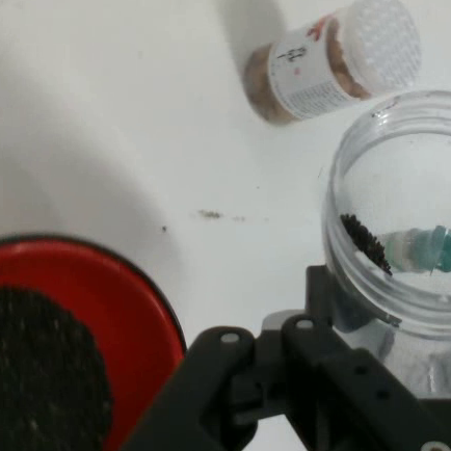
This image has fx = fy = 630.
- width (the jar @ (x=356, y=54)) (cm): 5.9
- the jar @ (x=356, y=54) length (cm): 13.2
